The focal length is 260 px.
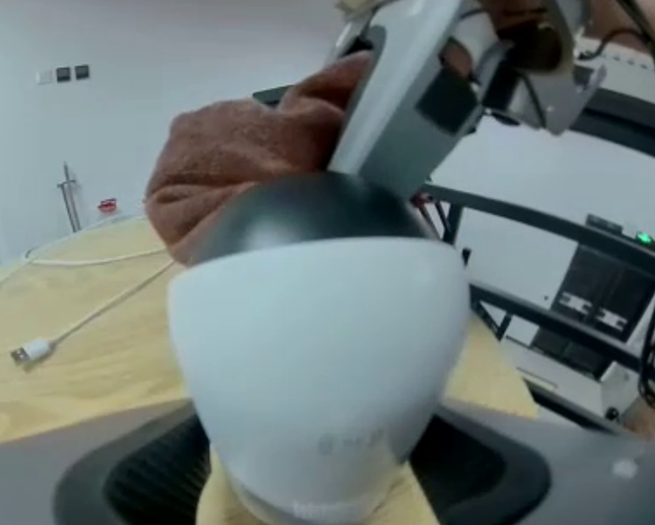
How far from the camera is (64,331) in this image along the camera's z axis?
136 millimetres

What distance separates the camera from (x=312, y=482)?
0.078 metres

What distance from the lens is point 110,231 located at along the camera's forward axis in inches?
12.83

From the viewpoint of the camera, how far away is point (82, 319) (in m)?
0.151

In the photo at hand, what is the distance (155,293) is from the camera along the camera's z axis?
19.6 cm

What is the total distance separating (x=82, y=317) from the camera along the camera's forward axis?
153 millimetres
